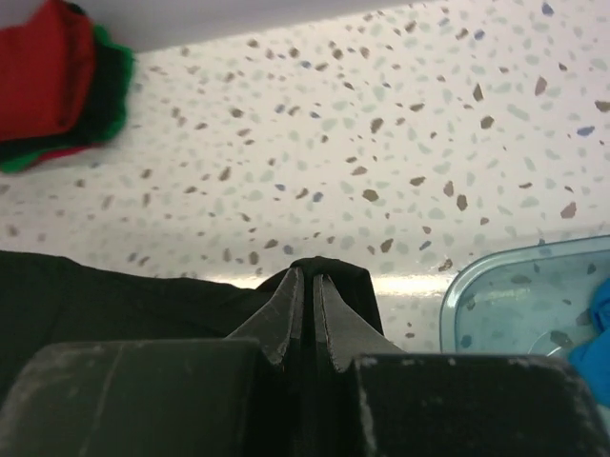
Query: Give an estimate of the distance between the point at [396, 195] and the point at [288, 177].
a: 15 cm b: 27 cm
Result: a: 15 cm
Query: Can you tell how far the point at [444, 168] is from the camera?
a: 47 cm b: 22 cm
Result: a: 47 cm
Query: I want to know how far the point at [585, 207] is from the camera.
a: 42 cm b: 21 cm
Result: a: 42 cm
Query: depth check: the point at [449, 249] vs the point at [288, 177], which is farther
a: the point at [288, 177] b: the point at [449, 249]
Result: a: the point at [288, 177]
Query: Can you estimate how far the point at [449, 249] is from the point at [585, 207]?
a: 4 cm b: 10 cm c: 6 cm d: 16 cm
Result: d: 16 cm
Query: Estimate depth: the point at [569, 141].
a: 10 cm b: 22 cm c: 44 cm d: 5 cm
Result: c: 44 cm
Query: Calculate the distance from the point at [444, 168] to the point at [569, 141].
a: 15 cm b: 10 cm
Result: a: 15 cm
